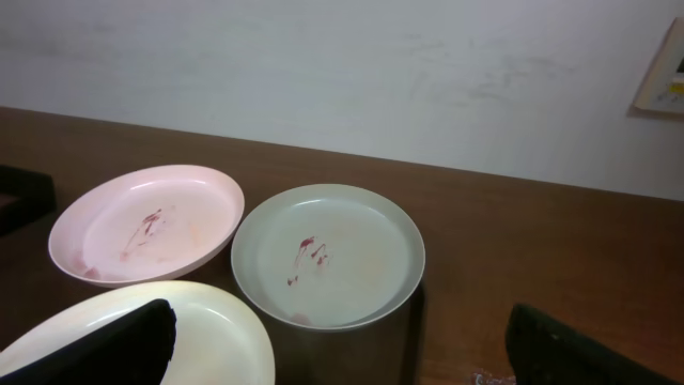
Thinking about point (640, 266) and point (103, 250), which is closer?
point (103, 250)

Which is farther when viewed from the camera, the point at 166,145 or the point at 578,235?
the point at 166,145

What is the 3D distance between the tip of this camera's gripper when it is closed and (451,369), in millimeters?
226

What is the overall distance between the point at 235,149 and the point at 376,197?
1.059ft

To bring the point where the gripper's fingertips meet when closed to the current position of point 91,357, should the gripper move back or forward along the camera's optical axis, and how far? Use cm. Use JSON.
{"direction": "back", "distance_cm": 3.0}

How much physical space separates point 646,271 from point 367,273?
34.1 centimetres

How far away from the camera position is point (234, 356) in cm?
25.6

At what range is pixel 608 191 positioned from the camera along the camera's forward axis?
0.591 metres

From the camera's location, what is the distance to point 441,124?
0.590 metres

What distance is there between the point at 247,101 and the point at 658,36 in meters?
0.632

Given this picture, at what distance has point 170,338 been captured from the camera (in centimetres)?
9.4

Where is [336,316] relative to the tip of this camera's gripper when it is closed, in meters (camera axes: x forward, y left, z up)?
(0.208, 0.002, -0.074)

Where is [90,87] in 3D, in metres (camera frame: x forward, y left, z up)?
(0.661, 0.478, 0.200)

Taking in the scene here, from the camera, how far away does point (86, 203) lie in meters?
0.379

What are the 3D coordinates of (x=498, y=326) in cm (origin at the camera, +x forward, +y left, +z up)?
(31.5, -14.6, -12.4)

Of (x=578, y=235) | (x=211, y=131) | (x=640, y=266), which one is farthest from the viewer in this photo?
(x=211, y=131)

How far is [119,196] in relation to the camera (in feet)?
1.326

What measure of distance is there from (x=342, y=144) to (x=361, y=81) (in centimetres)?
11.8

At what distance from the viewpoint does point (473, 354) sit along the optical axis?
0.287 meters

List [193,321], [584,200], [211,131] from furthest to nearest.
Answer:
[211,131]
[584,200]
[193,321]

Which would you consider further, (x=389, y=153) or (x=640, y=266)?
(x=389, y=153)

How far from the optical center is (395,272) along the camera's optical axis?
0.343m

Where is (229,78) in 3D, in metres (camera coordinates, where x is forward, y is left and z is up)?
(0.611, 0.194, 0.199)

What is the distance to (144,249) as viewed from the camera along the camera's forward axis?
0.349 m

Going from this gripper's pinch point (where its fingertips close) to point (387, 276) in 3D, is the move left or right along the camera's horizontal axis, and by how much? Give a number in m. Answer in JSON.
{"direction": "right", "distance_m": 0.048}

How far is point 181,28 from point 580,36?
62.6 centimetres

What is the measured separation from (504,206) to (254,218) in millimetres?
367
